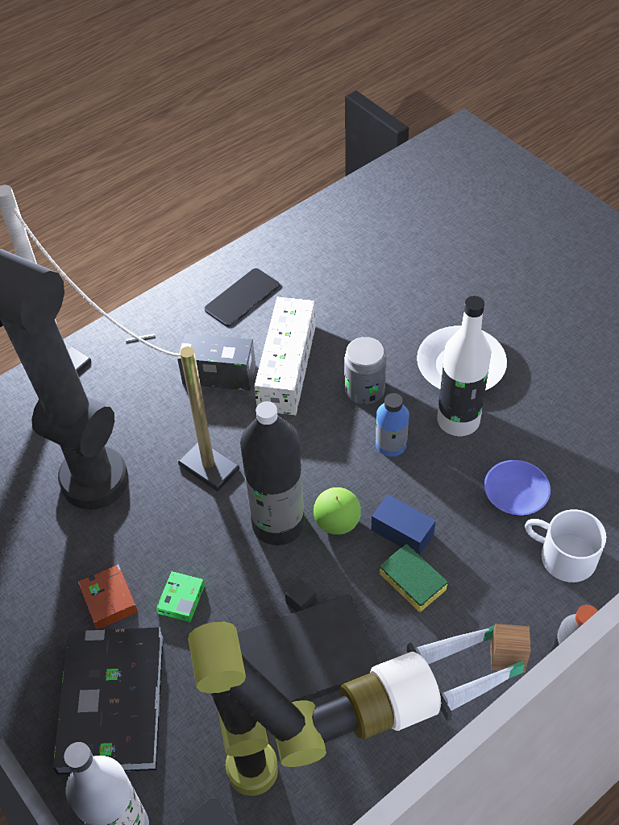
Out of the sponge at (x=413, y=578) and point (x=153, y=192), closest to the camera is the sponge at (x=413, y=578).
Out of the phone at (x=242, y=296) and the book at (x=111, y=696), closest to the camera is the book.
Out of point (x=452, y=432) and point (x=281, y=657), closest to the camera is point (x=281, y=657).
